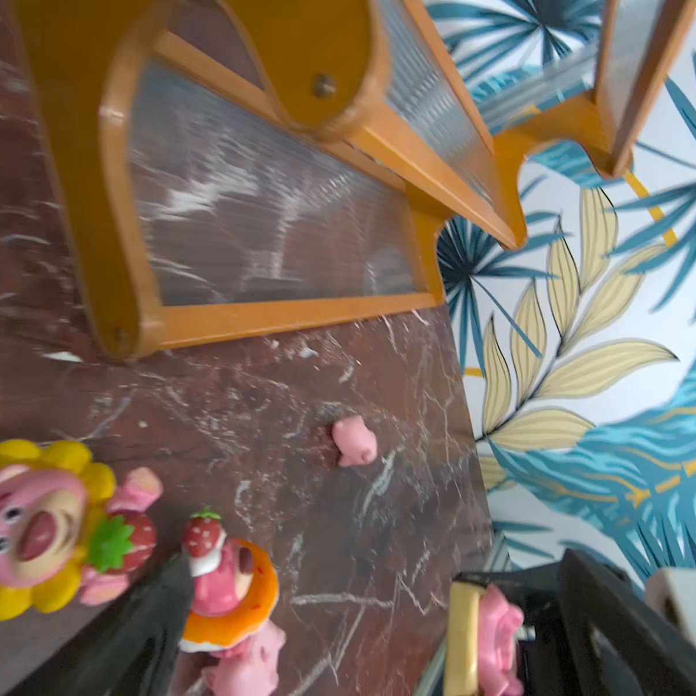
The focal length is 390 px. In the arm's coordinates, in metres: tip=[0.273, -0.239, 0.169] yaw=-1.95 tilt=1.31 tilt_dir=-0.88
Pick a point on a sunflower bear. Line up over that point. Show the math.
Sunflower bear: at (44, 535)
Going straight down, the gripper lands at: (102, 578)
Error right in the image ≈ -0.021 m
Error up in the image ≈ 0.011 m
Image right, in the arm's axes = (cos(yaw), sin(yaw)) = (cos(-1.95), sin(-1.95)) = (-0.370, -0.929)
Image up, in the arm's axes = (-sin(yaw), cos(yaw)) = (0.929, -0.370)
Move = error right × image right + error up × image up = -0.021 × (-0.370, -0.929) + 0.011 × (0.929, -0.370) = (0.018, 0.015) m
Target = tip + move = (0.273, -0.239) + (0.018, 0.015) = (0.291, -0.224) m
Distance to move = √(0.018² + 0.015²) = 0.023 m
Lined up to begin with (within 0.02 m)? 0.023 ≥ 0.02, so no
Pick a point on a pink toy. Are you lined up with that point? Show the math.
Pink toy: at (357, 443)
Going straight down, the gripper lands at: (102, 578)
Error right in the image ≈ 0.186 m
Error up in the image ≈ 0.100 m
Image right, in the arm's axes = (cos(yaw), sin(yaw)) = (cos(-1.95), sin(-1.95)) = (-0.370, -0.929)
Image up, in the arm's axes = (-sin(yaw), cos(yaw)) = (0.929, -0.370)
Move = error right × image right + error up × image up = 0.186 × (-0.370, -0.929) + 0.100 × (0.929, -0.370) = (0.024, -0.210) m
Target = tip + move = (0.273, -0.239) + (0.024, -0.210) = (0.297, -0.449) m
Distance to move = √(0.024² + (-0.210)²) = 0.211 m
Lined up (within 0.02 m)? 0.211 ≥ 0.02, so no
